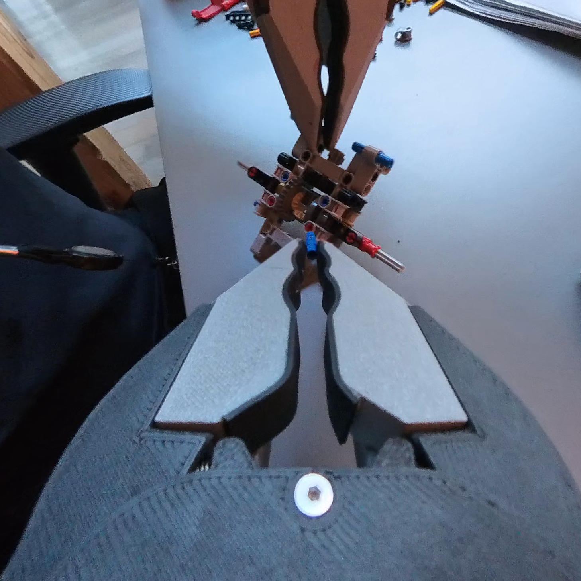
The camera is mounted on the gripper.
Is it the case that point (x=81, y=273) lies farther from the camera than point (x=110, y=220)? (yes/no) no
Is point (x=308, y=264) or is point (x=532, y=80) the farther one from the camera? point (x=532, y=80)
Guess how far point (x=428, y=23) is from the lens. 27.9 cm
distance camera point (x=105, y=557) 4.7 cm
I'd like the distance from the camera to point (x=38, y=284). 21.7 cm
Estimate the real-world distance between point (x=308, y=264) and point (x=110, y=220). 26.7 cm
